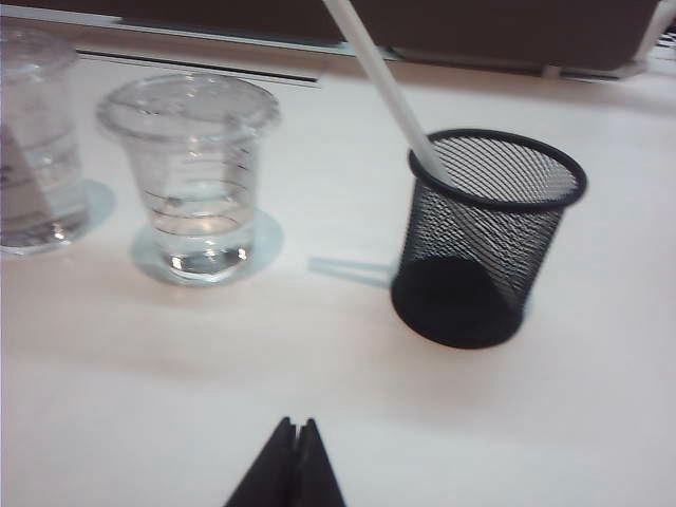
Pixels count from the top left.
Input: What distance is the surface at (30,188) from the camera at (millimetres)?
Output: 295
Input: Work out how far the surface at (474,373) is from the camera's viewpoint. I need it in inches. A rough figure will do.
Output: 11
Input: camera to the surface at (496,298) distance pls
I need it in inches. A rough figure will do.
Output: 10
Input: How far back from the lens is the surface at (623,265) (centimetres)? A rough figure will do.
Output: 36
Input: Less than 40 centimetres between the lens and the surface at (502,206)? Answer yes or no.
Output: Yes.
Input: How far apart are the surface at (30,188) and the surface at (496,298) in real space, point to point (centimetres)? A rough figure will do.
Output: 28
